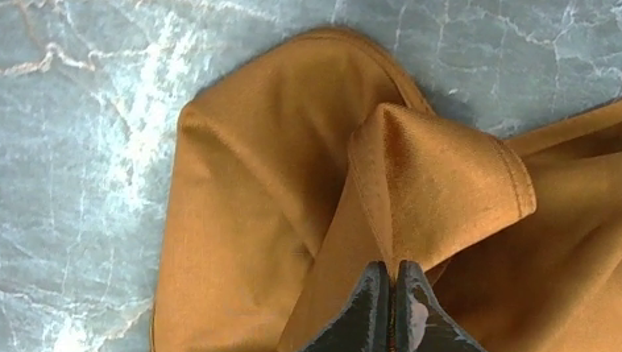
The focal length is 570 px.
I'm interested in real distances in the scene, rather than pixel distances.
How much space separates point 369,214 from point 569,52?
9.7 cm

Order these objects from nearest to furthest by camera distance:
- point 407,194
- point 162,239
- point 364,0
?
point 407,194 → point 364,0 → point 162,239

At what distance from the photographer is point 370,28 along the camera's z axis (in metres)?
0.188

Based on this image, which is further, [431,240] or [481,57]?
[481,57]

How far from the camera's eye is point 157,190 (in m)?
0.207

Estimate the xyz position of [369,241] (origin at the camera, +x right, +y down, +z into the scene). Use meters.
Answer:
(0.017, 0.018, 0.159)

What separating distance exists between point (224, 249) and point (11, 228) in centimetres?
7.3

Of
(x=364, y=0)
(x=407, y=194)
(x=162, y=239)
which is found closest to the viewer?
(x=407, y=194)

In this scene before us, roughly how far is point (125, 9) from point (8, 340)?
13.2 cm

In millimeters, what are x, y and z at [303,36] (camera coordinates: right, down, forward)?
(-2, -44, 187)

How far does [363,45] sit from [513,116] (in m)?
0.061

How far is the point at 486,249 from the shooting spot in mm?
203

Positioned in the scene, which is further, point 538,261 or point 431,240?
point 538,261

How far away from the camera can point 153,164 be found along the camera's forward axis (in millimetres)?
203

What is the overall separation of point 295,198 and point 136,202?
0.058 m

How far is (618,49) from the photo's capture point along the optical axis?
0.190m

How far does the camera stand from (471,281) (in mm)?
206

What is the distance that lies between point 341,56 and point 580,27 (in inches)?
3.28

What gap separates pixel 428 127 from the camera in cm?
15.5

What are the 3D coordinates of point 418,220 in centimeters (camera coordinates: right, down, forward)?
(3.0, 1.2, 15.5)

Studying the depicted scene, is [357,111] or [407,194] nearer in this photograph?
[407,194]

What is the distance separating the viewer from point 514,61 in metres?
0.191

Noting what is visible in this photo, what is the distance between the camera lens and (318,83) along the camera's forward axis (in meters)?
0.189
